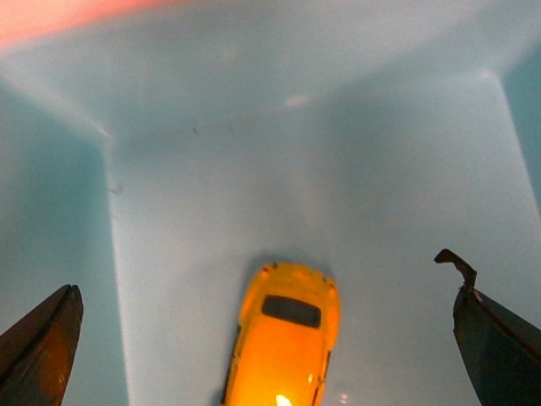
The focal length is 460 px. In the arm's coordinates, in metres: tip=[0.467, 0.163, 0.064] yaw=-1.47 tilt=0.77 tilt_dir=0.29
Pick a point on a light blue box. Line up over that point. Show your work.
Light blue box: at (308, 106)
Spot straight below the gripper: (272, 294)
Error right in the picture: about 0.019 m
Error up in the picture: about 0.101 m
Picture right, in the arm's axes = (cos(yaw), sin(yaw)) = (cos(-1.47), sin(-1.47)) = (0.101, -0.995)
Picture up, in the arm's axes = (-sin(yaw), cos(yaw)) = (0.995, 0.101)
Move = error right * picture right + error up * picture up = 0.019 * (0.101, -0.995) + 0.101 * (0.995, 0.101) = (0.102, -0.009) m
New position = tip + move = (0.467, 0.163) + (0.102, -0.009) = (0.569, 0.154) m
Length of the move = sqrt(0.102^2 + (-0.009)^2) = 0.102 m
Already lined up (within 0.02 m)? 0.102 >= 0.02, so no
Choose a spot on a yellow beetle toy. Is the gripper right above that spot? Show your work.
Yellow beetle toy: at (276, 363)
Spot straight below the gripper: (272, 294)
Error right in the picture: about 0.002 m
Error up in the picture: about -0.029 m
Picture right, in the arm's axes = (cos(yaw), sin(yaw)) = (cos(-1.47), sin(-1.47)) = (0.101, -0.995)
Picture up, in the arm's axes = (-sin(yaw), cos(yaw)) = (0.995, 0.101)
Move = error right * picture right + error up * picture up = 0.002 * (0.101, -0.995) + (-0.029) * (0.995, 0.101) = (-0.029, -0.005) m
New position = tip + move = (0.467, 0.163) + (-0.029, -0.005) = (0.438, 0.158) m
Length of the move = sqrt((-0.029)^2 + (-0.005)^2) = 0.029 m
Lined up (within 0.02 m)? 0.029 >= 0.02, so no
